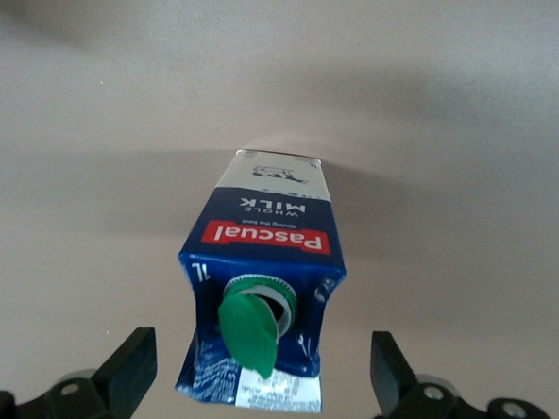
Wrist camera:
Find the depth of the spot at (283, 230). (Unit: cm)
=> Maybe 17.6 cm.
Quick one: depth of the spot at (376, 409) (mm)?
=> The depth is 441 mm.
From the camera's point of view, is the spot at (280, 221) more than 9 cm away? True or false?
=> true
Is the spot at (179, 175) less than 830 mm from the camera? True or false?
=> true
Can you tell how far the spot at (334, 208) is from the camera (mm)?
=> Close to 343 mm.
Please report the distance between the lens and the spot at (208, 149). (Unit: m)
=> 0.326 m or so.
